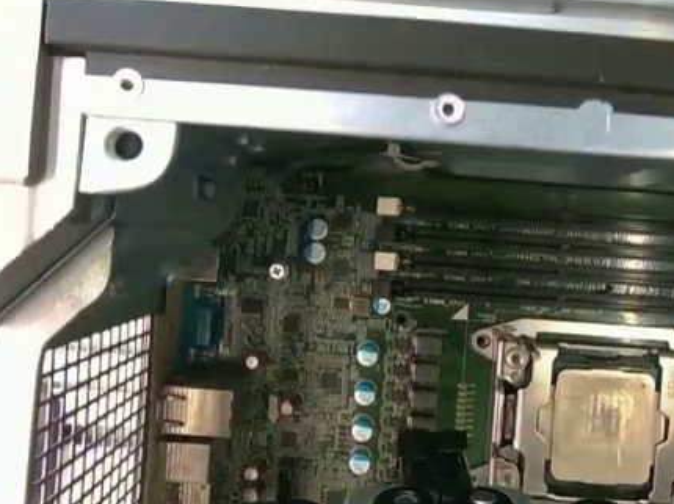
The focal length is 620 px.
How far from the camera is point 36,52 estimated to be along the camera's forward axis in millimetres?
97

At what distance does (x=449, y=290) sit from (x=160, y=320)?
0.106 metres

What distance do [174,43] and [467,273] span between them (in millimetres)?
169

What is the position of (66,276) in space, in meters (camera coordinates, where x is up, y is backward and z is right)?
(-0.004, -0.115, -0.048)

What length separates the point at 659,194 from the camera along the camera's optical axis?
23.4cm

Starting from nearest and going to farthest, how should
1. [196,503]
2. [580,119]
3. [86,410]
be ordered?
[580,119] < [86,410] < [196,503]

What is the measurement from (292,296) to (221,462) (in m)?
0.068

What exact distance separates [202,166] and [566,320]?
6.11 inches

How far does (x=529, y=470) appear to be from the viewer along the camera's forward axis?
0.777 feet

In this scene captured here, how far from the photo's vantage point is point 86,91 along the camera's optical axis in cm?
9.9

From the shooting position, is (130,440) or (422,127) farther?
(130,440)

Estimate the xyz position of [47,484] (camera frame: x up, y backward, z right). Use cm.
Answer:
(-5.4, -15.4, -6.7)

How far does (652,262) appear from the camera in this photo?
0.770ft

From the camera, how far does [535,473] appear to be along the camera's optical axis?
0.236 meters

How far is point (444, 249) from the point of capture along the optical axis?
241 millimetres

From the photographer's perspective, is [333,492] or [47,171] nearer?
[47,171]

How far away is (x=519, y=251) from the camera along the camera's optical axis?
0.239 metres
